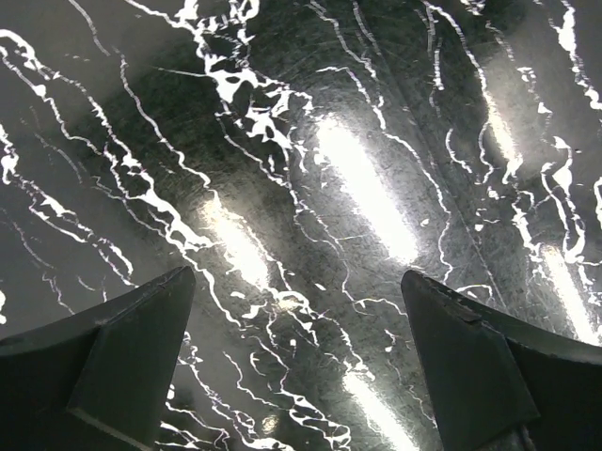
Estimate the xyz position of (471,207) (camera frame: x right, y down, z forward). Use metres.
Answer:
(0.140, -0.018, 0.303)

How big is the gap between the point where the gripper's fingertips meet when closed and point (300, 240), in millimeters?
147

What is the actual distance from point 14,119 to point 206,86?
0.130 meters

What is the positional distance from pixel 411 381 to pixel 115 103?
0.351 metres

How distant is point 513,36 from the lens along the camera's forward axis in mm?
262

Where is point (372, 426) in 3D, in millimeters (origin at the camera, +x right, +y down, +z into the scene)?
(71, 202, 372)

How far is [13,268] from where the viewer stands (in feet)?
0.909

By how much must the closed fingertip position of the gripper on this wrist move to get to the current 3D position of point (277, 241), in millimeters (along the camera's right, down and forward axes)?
(-18, -9, 145)

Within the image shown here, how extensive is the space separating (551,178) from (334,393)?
0.272 m

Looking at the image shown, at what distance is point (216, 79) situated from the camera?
25.0cm

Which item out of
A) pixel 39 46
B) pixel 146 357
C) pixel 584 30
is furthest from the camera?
pixel 584 30

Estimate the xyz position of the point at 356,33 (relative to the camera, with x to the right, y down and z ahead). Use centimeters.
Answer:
(3.7, -13.4, 25.0)

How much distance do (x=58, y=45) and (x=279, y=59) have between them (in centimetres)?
14.2

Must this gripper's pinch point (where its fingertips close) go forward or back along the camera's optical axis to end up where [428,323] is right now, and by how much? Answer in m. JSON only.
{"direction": "back", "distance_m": 0.027}

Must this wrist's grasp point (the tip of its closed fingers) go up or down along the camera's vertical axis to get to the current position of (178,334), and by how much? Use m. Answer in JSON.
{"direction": "down", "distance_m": 0.019}

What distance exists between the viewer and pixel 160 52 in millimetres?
241

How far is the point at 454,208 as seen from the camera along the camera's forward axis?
0.301 metres

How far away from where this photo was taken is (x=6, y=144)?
0.249 metres

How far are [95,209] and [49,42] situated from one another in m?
0.111

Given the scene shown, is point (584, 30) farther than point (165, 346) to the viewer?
Yes

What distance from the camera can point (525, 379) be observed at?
0.227 ft

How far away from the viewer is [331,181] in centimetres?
28.2

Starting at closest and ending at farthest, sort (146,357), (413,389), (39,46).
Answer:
(146,357) → (39,46) → (413,389)

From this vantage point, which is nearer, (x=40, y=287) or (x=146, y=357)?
(x=146, y=357)

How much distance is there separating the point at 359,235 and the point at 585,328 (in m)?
0.260

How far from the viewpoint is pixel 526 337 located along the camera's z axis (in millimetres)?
80

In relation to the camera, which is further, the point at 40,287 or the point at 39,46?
the point at 40,287
